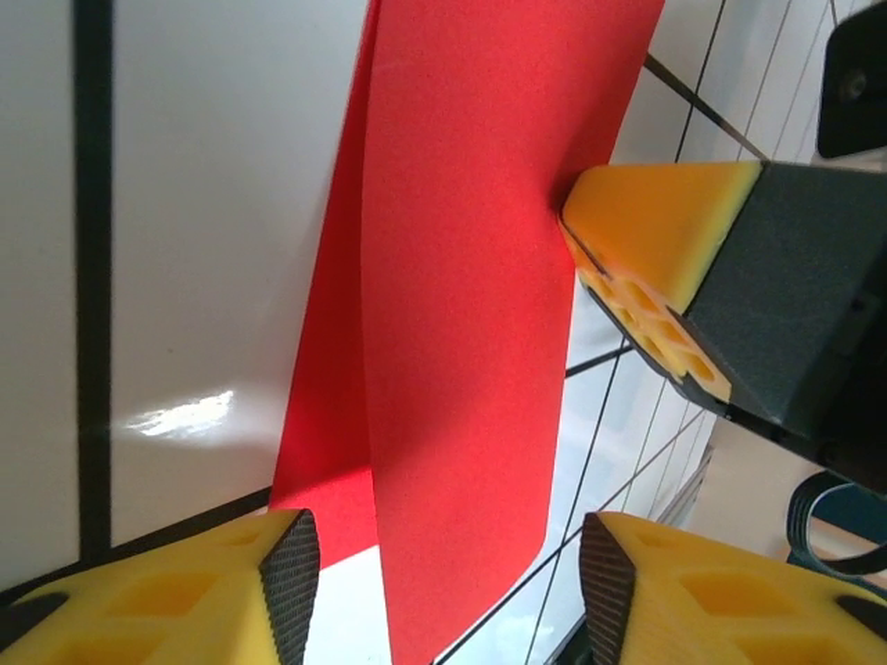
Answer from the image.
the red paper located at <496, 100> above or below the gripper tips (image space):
above
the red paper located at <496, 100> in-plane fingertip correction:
right 10 millimetres, up 66 millimetres
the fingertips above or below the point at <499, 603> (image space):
above
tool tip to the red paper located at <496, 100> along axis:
52 millimetres
